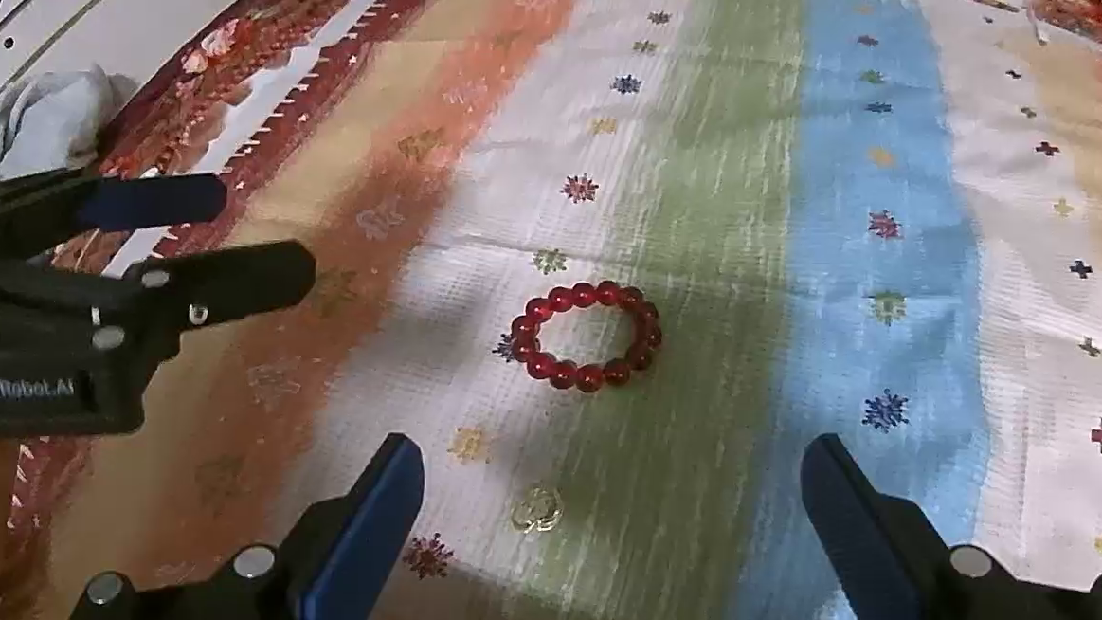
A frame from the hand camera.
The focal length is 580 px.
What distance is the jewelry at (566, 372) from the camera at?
Approx. 0.29 m.
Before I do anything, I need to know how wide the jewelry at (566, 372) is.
Approx. 0.08 m.
